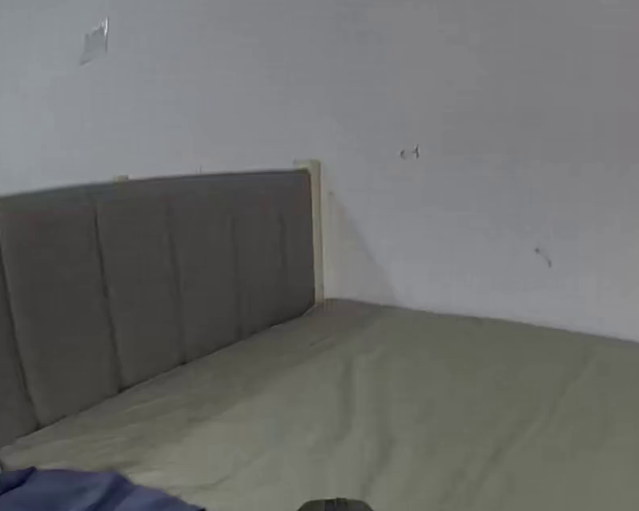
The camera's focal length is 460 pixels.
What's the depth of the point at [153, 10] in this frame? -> 146.6 cm.
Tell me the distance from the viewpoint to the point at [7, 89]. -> 223.1 cm.
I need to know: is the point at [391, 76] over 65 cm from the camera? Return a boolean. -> True
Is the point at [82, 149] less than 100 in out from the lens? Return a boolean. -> True
